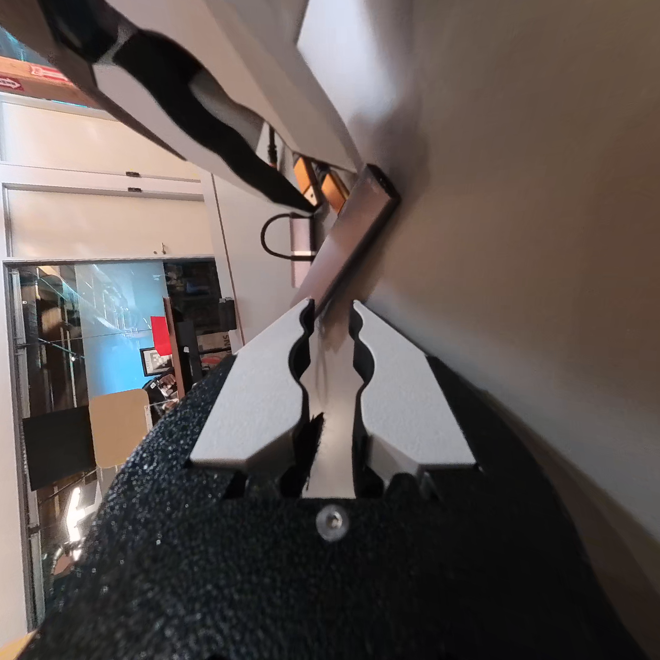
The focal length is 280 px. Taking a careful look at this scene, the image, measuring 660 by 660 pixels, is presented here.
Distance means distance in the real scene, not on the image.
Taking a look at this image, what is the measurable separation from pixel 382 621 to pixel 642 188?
0.091m

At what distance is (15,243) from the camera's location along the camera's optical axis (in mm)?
3120

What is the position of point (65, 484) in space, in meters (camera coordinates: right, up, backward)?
(-2.847, -1.663, -2.980)

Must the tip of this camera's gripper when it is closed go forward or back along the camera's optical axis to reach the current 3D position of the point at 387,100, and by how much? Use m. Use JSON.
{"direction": "back", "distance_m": 0.039}

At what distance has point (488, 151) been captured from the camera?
8.1cm

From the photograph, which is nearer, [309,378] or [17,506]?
[309,378]

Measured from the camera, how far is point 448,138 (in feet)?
0.301

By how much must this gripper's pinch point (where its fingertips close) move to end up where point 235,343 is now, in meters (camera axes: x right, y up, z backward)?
(-0.192, -0.044, -0.409)

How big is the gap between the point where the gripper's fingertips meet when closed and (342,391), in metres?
0.065

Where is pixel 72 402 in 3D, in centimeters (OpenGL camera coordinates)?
(-284.1, -80.3, -305.8)

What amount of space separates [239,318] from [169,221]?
428.5 cm

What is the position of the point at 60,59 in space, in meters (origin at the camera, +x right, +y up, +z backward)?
(-0.109, 0.110, -0.112)

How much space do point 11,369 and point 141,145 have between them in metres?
3.282

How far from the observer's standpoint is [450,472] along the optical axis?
6.2cm

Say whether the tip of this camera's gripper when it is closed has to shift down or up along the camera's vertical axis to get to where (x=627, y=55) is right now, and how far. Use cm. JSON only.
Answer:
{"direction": "up", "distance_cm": 3.9}

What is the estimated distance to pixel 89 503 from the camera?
1256mm

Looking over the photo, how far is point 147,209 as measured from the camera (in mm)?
3814

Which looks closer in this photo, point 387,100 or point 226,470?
point 226,470

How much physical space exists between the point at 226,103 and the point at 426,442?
165 millimetres

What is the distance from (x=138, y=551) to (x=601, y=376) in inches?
4.07

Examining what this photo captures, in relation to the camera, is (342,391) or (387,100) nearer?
(387,100)

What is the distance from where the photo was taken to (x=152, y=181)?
3858 millimetres

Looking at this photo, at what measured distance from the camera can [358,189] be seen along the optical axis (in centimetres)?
12.3

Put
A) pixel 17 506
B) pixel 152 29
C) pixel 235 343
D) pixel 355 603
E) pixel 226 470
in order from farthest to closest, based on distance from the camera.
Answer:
pixel 17 506 → pixel 235 343 → pixel 152 29 → pixel 226 470 → pixel 355 603

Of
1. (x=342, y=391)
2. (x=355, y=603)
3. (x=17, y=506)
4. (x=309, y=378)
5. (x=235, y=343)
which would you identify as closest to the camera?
(x=355, y=603)

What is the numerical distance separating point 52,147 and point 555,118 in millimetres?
5381

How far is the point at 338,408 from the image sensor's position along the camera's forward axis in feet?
0.632
